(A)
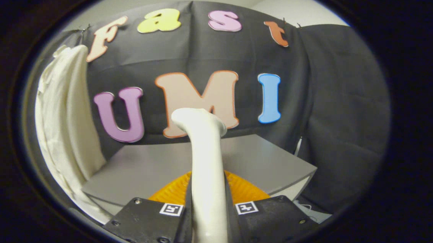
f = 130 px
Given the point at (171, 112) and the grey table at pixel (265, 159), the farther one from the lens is the point at (171, 112).
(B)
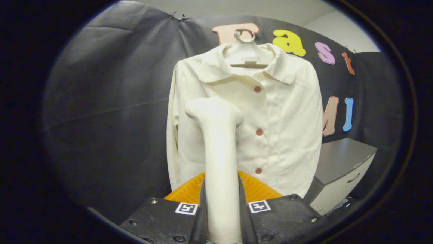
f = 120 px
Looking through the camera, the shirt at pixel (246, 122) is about 254 mm away.
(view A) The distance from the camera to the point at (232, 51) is 523 mm.
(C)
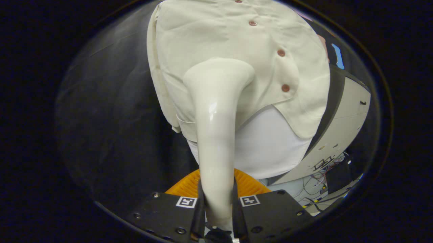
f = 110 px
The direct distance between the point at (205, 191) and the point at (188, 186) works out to 19 mm.
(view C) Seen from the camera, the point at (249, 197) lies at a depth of 65 mm.
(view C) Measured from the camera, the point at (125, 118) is 244 mm away.
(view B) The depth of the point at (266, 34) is 503 mm.
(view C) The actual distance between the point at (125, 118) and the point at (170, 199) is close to 321 mm.
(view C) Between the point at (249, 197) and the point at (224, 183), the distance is 29 mm.
